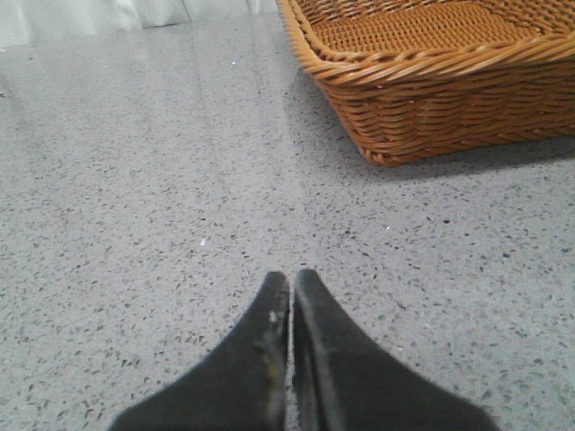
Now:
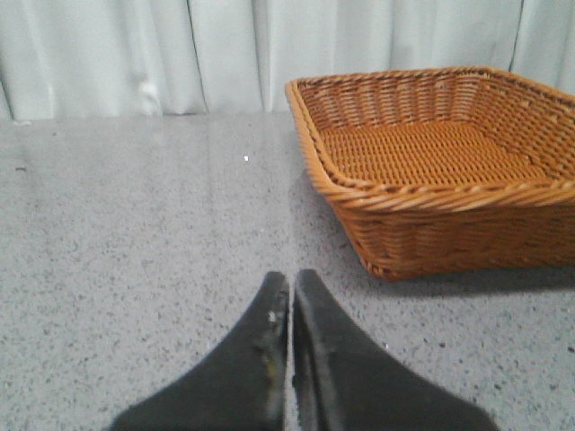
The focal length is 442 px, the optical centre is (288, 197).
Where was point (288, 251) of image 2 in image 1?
[282, 149]
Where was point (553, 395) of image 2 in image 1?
[566, 258]
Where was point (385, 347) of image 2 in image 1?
[387, 229]
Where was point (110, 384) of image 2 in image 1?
[106, 287]
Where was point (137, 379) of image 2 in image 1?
[133, 280]
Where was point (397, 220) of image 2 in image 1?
[394, 94]
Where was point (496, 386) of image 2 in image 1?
[504, 255]
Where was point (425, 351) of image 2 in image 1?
[428, 228]
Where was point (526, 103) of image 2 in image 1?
out of view
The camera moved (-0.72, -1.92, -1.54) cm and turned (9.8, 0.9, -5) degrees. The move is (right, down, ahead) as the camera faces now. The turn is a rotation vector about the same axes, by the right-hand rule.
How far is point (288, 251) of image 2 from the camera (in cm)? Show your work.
In image 1: (282, 149)
Lens distortion: small
With the camera's turn undone = (282, 149) rotated by (-9.8, -0.9, 5) degrees = (276, 224)
Parallax in y = 224 - 251 = -27 px
Pixels from centre = 224 - 197 = 27 px
Depth = (focal length · move down - pixels from centre · move ahead) / parallax = (442 · (-1.92) - 27 · (-1.54)) / (-27) = (-848.64 - (-41.58)) / (-27) = -807.06 / (-27) = 29.9 cm
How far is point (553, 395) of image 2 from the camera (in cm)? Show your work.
In image 1: (566, 258)
Lens distortion: small
With the camera's turn undone = (566, 258) rotated by (-9.8, -0.9, 5) degrees = (558, 362)
Parallax in y = 362 - 395 = -33 px
Pixels from centre = 362 - 197 = 165 px
Depth = (focal length · move down - pixels from centre · move ahead) / parallax = (442 · (-1.92) - 165 · (-1.54)) / (-33) = (-848.64 - (-254.1)) / (-33) = -594.54 / (-33) = 18.0 cm
